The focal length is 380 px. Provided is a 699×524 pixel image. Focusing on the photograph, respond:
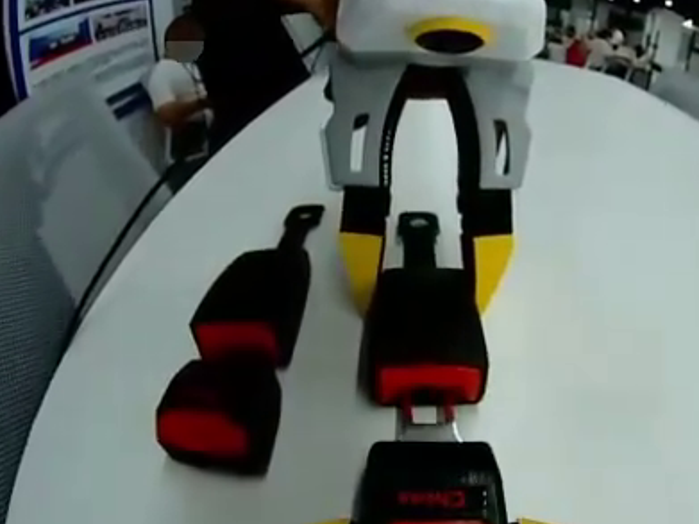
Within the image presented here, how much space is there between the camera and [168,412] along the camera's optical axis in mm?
137

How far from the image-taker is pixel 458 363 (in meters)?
0.14

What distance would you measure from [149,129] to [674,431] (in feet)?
7.09

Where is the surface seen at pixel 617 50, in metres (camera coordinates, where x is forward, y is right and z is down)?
(3.677, 3.366, -3.190)

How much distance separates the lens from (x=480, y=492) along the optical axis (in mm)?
96

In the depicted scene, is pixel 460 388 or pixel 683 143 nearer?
pixel 460 388

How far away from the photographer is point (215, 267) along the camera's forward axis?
26.3 centimetres

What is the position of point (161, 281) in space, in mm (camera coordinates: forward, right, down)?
(261, -142, 8)

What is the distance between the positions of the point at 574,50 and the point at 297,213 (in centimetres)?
570.0

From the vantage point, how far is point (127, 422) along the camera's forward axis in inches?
6.64

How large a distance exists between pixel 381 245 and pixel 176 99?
182.3cm

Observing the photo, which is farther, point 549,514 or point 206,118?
point 206,118

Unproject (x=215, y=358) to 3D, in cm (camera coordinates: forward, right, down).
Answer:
(16.8, -6.5, 4.2)

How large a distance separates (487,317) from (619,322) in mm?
86

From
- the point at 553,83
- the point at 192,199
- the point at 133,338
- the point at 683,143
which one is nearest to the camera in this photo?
the point at 133,338

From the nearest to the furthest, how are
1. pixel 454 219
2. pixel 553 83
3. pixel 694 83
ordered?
1. pixel 454 219
2. pixel 553 83
3. pixel 694 83

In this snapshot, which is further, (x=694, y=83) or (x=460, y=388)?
(x=694, y=83)

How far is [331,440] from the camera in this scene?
0.15 meters

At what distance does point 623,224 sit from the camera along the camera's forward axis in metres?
0.27

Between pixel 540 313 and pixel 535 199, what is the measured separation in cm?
14.3

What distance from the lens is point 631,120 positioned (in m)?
0.57

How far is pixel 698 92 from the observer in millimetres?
860

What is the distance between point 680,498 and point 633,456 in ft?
0.11
